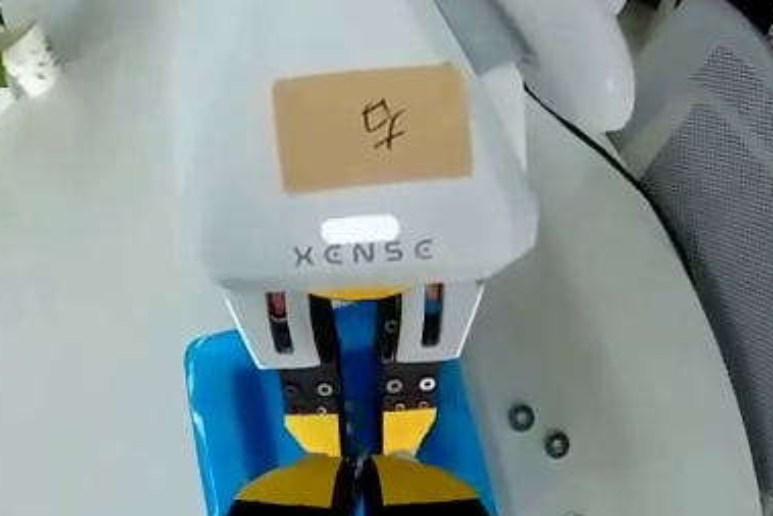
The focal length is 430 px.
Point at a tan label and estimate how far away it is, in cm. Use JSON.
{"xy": [378, 127], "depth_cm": 5.3}
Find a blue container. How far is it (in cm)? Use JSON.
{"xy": [243, 443], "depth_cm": 21.0}
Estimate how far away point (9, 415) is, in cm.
22.0
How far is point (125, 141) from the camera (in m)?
0.321
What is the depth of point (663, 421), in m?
0.207
